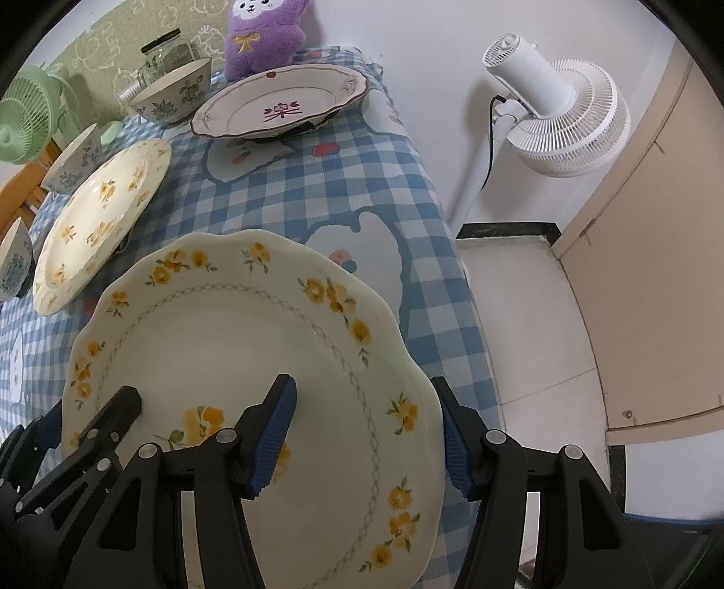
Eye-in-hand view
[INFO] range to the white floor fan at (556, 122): 0.30 meters
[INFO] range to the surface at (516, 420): 0.78 meters
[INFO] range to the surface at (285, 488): 0.10 meters
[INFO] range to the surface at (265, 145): 0.21 meters
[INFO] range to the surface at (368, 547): 0.08 meters
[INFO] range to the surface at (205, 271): 0.13 meters
